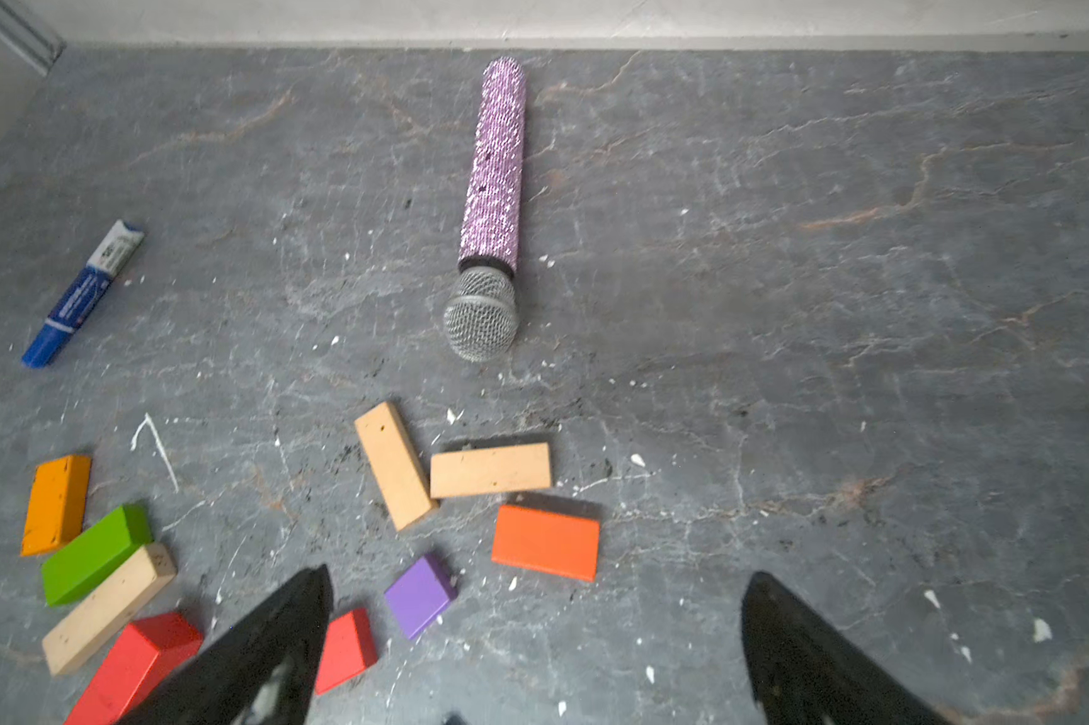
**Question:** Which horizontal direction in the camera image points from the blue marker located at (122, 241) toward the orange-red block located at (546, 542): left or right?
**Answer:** right

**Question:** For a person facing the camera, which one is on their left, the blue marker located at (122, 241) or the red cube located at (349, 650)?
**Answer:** the red cube

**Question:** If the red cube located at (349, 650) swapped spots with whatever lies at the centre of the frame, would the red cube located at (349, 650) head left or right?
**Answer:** right

